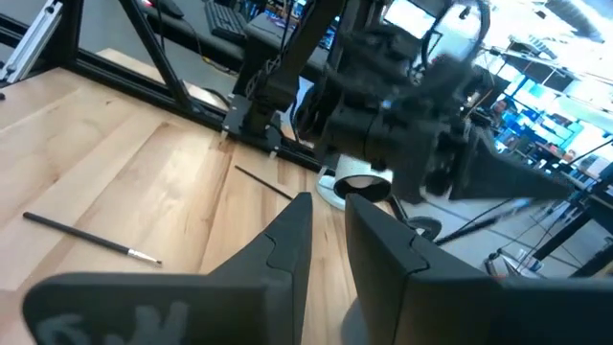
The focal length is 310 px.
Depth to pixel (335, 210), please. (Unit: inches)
23.5

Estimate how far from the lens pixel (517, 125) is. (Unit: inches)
187.7

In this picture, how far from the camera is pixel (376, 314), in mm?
80

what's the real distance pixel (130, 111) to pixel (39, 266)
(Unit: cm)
32.5

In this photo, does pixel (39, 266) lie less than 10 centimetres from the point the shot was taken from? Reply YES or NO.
NO

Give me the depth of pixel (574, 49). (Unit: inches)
168.0

